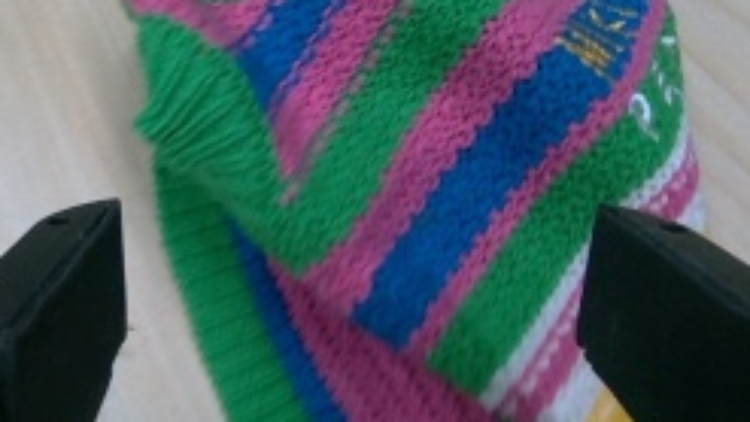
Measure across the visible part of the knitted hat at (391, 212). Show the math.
True size ≈ 13.0 cm
Edge pixels: (167, 246), (692, 167)
Size in pixels = √((692 - 167)² + (246 - 167)²) = 531 px
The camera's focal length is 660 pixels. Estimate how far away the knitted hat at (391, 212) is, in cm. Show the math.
Depth = focal length × true size / size in pixels = 660 × 13.0 / 531 = 16.2 cm
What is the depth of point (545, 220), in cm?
15.0
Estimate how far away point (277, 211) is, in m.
0.155
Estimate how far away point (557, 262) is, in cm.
14.4
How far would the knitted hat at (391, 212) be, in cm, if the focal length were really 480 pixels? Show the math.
Depth = focal length × true size / size in pixels = 480 × 13.0 / 531 = 11.8 cm
